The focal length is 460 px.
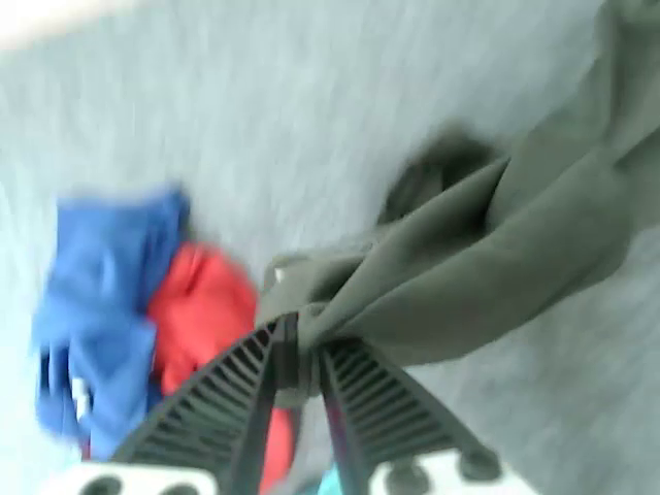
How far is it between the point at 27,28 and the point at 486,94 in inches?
15.03

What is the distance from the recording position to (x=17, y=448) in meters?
0.34

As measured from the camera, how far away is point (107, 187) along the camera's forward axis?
36.1 centimetres

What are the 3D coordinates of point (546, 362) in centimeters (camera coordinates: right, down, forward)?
(13.4, 7.0, 28.7)

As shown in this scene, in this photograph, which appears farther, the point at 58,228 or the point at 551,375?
the point at 58,228

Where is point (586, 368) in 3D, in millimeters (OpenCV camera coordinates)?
(156, 73, 282)

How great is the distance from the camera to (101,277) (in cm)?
26.7

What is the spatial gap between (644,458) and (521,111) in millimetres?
223

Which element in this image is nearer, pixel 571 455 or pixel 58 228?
pixel 571 455

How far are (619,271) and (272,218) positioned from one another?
8.88 inches

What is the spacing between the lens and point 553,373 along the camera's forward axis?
0.28 metres

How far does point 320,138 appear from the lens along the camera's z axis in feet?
1.09

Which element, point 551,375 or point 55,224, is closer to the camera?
point 551,375

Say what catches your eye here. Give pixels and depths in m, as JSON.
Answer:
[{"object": "red shirt", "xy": [200, 309], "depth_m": 0.277}, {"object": "blue shirt", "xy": [97, 278], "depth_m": 0.266}]

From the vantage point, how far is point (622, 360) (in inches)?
10.99

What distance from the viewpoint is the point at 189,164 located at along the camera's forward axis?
0.35 m

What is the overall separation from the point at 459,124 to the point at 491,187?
180 millimetres

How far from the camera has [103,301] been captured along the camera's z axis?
25.8cm
